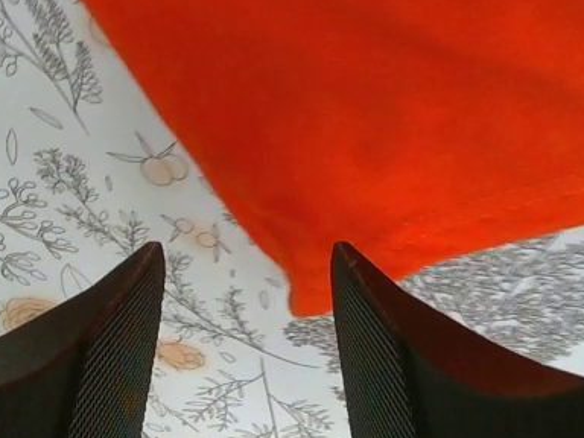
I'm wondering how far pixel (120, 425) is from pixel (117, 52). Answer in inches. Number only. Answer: 3.9
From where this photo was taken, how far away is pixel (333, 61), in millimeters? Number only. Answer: 153
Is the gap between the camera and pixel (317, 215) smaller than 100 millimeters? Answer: No
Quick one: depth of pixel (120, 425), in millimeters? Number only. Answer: 99
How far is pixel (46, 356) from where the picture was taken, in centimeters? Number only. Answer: 7.5
